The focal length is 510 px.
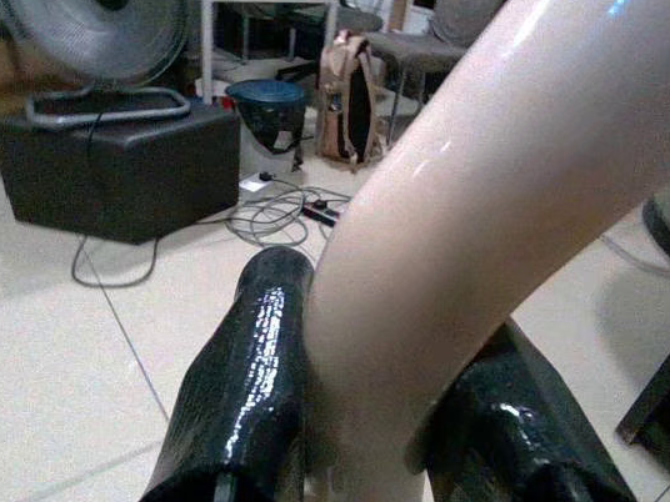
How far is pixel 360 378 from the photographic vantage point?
2.56 inches

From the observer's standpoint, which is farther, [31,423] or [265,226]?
[265,226]

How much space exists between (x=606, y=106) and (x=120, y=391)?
962 millimetres

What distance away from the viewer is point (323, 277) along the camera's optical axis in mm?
69

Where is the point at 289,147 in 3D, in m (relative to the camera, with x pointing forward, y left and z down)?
(1.505, 0.138, -0.311)

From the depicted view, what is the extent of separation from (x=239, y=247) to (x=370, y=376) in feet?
4.01

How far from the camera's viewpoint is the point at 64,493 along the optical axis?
29.47 inches

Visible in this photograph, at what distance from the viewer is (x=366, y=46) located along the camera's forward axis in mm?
1581

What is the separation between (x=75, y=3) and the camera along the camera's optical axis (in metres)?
1.00

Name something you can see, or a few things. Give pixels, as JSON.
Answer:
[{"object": "chair", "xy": [446, 18]}, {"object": "brown backpack", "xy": [344, 99]}, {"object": "dustpan handle", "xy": [503, 180]}]

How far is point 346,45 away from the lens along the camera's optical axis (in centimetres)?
154.6

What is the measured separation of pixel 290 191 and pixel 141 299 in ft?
1.90

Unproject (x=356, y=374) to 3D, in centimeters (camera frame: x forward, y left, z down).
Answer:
(6.5, -0.3, 1.6)

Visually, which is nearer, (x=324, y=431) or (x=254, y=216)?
(x=324, y=431)

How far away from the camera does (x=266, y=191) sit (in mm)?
1479

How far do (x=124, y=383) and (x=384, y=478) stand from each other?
0.95 meters

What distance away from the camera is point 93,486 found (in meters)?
0.76

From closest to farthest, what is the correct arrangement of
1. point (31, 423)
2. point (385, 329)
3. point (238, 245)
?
1. point (385, 329)
2. point (31, 423)
3. point (238, 245)
